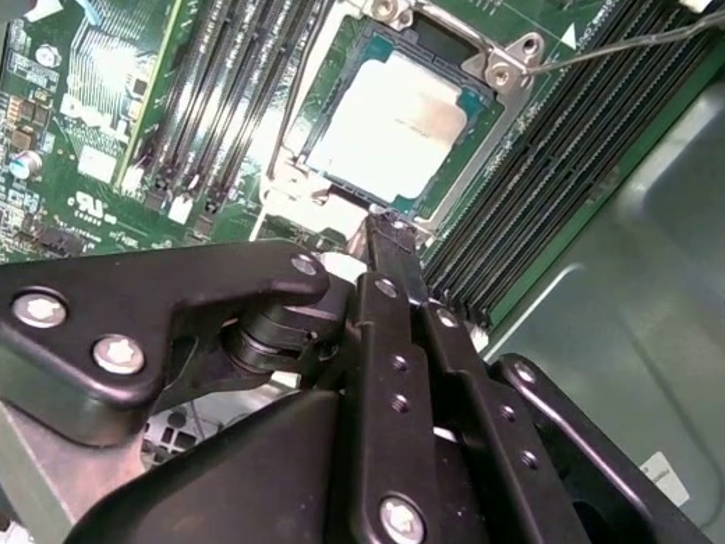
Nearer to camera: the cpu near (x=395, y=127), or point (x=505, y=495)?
point (x=505, y=495)

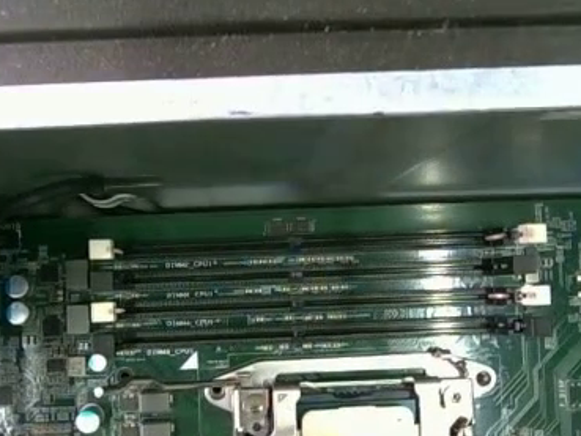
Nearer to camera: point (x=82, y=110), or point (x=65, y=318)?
point (x=82, y=110)

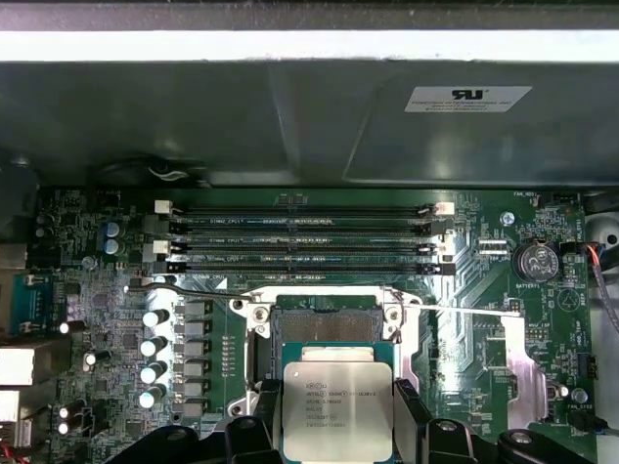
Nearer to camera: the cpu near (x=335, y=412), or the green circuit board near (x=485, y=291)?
the cpu

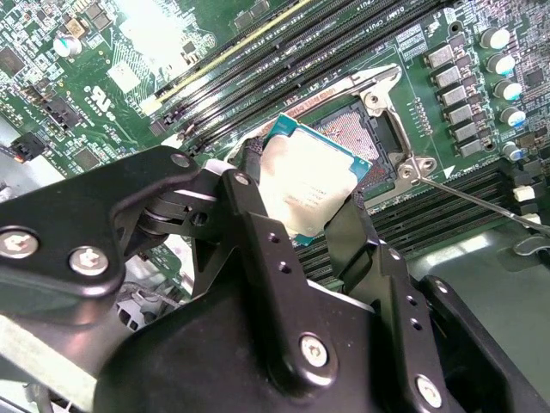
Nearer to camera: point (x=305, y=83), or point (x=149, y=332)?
point (x=149, y=332)

